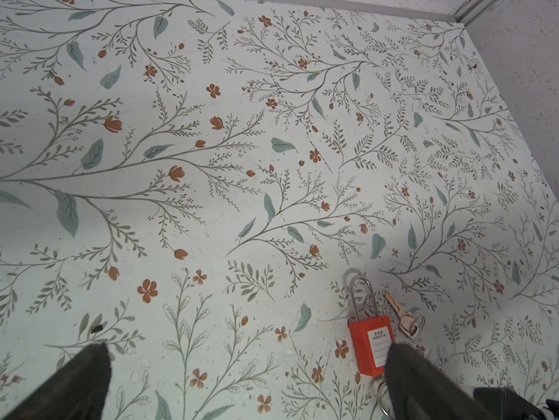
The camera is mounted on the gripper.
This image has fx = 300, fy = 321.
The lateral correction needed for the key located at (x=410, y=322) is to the right.
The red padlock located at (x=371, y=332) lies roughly twenty-five centimetres from the fingertips.
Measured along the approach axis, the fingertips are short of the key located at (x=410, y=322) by eighteen centimetres.
